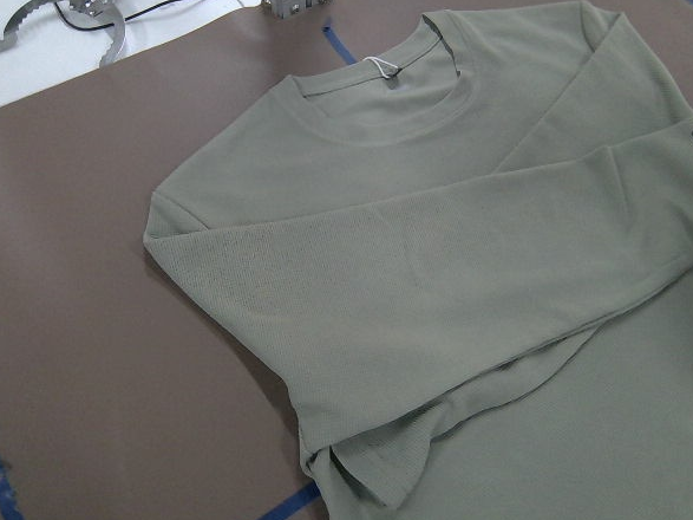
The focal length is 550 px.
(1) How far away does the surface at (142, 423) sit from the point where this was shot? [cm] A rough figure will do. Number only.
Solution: 36
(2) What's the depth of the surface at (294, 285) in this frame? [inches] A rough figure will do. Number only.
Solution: 16
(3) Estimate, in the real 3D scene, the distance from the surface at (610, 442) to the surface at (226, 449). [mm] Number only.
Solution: 268
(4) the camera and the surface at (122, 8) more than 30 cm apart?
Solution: yes
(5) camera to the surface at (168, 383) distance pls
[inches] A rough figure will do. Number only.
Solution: 15
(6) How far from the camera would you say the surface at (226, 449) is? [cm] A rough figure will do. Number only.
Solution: 36
